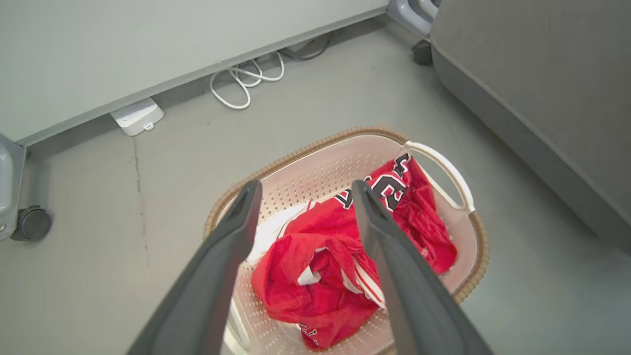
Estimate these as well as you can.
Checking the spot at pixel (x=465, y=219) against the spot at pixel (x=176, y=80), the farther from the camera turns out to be the spot at pixel (x=176, y=80).
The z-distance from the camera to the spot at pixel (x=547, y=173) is 387 mm.
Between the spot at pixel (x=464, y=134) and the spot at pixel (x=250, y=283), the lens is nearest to the spot at pixel (x=250, y=283).
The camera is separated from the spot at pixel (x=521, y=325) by 339 mm.
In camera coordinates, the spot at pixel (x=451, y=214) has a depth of 296 mm.
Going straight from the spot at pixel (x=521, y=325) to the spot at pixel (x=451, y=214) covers 229 mm.
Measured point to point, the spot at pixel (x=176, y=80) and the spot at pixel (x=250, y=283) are 456 mm apart.
